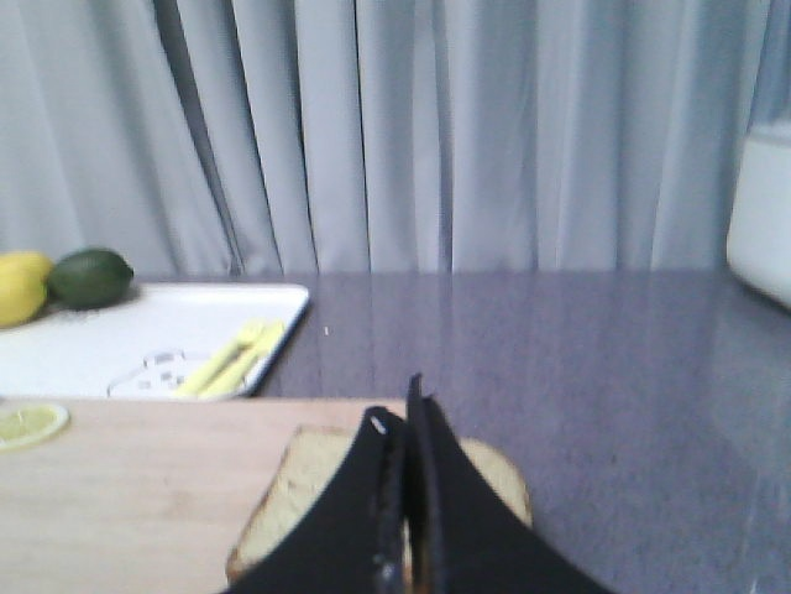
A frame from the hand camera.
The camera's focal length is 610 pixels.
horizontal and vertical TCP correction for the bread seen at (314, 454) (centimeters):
4.9 left, 14.7 down
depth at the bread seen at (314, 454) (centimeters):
35.4
